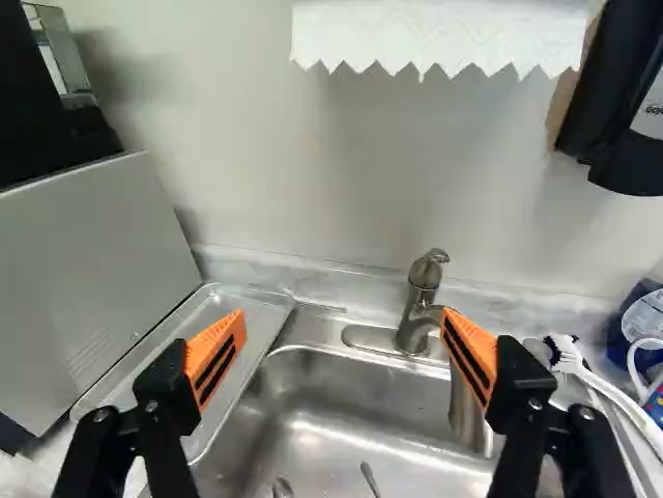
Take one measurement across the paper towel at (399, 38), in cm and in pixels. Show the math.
Real span ≈ 19.3 cm
Edge pixels: (292, 38), (582, 38)
Apparent span = 582 - 292 = 290 px
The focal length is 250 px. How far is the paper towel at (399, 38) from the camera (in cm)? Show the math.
Depth = focal length * real span / apparent span = 250 * 19.3 / 290 = 16.6 cm
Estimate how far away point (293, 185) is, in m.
0.462
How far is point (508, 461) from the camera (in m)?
0.083
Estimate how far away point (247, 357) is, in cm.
44.2
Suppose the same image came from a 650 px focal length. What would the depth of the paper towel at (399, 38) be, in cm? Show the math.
Depth = focal length * real span / apparent span = 650 * 19.3 / 290 = 43.3 cm
